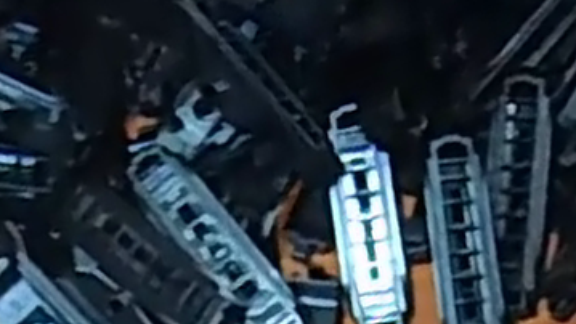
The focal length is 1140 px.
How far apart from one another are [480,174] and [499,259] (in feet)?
0.090

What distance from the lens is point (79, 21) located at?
1.188 feet

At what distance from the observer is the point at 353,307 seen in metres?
0.361

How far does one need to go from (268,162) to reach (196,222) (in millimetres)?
30

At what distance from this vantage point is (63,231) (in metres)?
0.364

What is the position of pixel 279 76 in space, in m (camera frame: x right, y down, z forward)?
(-0.003, -0.027, 0.360)

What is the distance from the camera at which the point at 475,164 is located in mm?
362

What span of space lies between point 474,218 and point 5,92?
5.88 inches

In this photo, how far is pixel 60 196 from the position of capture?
363 mm

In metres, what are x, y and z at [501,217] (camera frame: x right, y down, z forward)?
(0.068, 0.018, 0.364)

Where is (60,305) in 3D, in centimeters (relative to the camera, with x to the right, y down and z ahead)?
(-6.8, 4.3, 34.2)

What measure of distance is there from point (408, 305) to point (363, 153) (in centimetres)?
5.1

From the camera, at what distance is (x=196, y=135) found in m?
0.369

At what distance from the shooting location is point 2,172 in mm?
350

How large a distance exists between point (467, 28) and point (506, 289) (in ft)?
0.286

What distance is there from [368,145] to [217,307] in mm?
78

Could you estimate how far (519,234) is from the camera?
359mm

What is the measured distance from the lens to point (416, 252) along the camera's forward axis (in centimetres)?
36.6
